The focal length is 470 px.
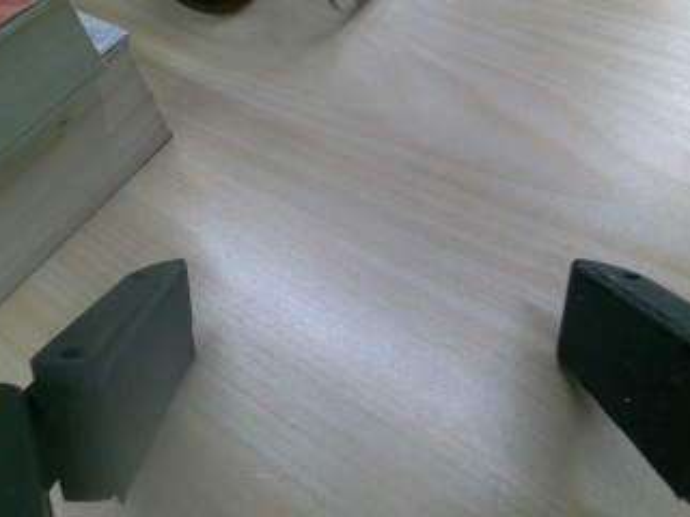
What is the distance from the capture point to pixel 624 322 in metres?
0.073

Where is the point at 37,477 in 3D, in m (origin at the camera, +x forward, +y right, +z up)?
(0.046, -0.031, -0.022)

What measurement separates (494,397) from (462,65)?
0.332 feet

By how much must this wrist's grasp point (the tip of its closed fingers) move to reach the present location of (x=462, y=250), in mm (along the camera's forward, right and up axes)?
(2, 22, 8)

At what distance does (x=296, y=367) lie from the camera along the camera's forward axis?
0.330ft

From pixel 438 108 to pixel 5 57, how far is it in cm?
10.4

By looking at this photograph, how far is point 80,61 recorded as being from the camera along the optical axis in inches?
3.43

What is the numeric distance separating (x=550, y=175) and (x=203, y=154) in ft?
0.309

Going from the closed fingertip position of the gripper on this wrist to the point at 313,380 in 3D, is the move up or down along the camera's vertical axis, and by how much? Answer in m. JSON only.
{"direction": "down", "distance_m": 0.019}

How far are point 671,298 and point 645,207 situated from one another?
2.32 inches

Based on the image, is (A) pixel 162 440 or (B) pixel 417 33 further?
(B) pixel 417 33

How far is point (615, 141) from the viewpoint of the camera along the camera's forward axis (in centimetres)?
13.2

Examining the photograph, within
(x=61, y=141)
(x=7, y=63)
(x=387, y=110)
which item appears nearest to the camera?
(x=7, y=63)

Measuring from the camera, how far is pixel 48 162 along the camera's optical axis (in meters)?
0.098

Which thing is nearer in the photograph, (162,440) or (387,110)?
(162,440)

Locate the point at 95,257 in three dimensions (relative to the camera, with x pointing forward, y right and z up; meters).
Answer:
(0.112, -0.061, 0.000)

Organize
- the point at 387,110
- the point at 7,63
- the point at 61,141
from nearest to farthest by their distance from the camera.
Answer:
the point at 7,63 < the point at 61,141 < the point at 387,110

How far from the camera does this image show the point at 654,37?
15.3 cm

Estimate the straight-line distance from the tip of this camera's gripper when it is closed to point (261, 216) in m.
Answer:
0.033

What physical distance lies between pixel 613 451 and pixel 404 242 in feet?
0.201

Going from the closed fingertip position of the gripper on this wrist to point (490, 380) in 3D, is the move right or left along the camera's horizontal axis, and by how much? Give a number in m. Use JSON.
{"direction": "right", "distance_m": 0.025}

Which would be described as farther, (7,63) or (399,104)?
(399,104)

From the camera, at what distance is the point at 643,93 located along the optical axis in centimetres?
14.1

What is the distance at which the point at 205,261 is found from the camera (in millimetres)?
112

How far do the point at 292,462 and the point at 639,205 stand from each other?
0.347 ft

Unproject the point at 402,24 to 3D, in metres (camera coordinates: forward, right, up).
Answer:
(0.155, 0.019, 0.078)

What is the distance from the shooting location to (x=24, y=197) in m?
0.096
